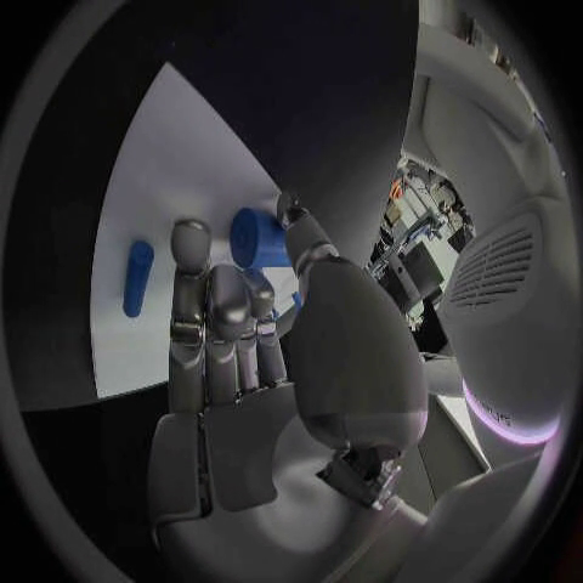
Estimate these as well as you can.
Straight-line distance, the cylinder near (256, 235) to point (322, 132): 7.7 cm.
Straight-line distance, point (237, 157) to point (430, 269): 131.5 cm.
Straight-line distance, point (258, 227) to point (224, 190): 3.0 cm.
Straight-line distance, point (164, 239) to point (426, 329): 326.1 cm.
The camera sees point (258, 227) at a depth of 10.4 cm.
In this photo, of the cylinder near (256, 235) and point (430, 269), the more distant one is point (430, 269).
